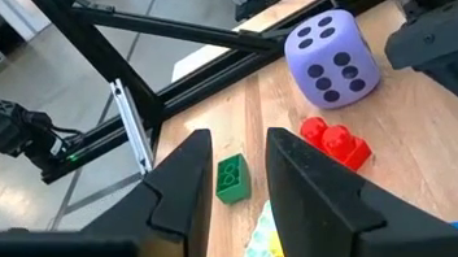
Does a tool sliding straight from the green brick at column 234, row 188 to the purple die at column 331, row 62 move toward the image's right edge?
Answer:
yes
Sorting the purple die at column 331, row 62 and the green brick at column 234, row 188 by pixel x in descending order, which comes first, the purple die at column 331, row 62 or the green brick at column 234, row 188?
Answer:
the purple die
